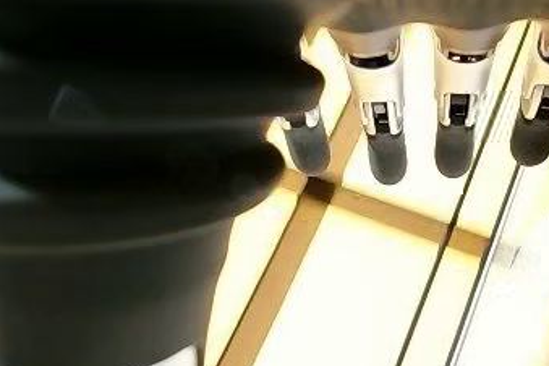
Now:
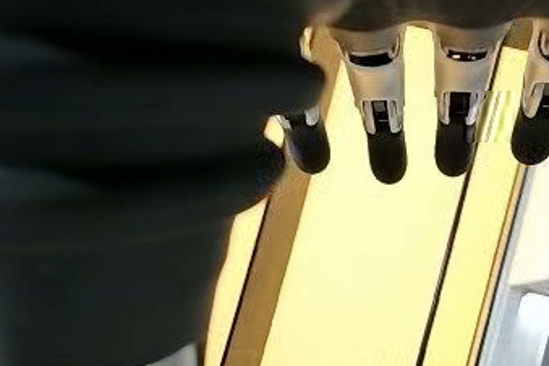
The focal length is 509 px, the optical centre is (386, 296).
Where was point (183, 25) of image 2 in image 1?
on the gripper
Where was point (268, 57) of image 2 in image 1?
on the gripper
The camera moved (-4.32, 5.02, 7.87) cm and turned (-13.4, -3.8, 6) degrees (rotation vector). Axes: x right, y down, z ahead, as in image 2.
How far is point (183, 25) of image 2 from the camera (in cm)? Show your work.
Same point in image 1: it moves with the camera, so can't triangulate
Estimated depth ≈ 4.8 cm
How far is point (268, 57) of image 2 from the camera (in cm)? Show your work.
Same point in image 1: it moves with the camera, so can't triangulate
Estimated depth ≈ 5.5 cm
